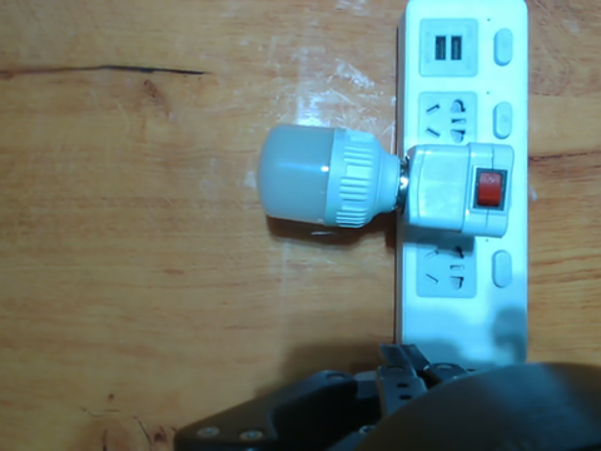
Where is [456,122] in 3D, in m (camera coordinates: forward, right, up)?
(0.323, 0.089, 0.059)

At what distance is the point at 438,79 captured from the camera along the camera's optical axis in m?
0.324

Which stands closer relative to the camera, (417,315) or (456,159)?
(456,159)

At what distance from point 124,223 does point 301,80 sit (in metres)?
0.144

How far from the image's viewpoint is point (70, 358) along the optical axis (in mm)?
357

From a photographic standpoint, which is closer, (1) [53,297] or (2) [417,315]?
(2) [417,315]

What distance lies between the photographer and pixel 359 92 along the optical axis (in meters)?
0.357

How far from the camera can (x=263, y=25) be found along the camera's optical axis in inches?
14.19

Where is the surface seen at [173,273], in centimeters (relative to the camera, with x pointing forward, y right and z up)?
(35.7, -8.0, -3.0)

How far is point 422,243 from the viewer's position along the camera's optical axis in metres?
0.321

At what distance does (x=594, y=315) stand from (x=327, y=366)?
0.547 ft

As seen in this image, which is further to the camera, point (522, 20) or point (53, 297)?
point (53, 297)

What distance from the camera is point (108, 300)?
1.172 ft

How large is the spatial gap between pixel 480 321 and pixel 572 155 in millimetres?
123

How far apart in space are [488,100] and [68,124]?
0.258 metres

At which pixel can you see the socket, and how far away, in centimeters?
(458, 57), 32.4 centimeters

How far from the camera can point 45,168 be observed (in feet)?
1.186

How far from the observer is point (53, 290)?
35.9 cm

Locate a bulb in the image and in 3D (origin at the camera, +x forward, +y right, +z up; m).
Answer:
(326, 177), at (0.266, 0.012, 0.023)
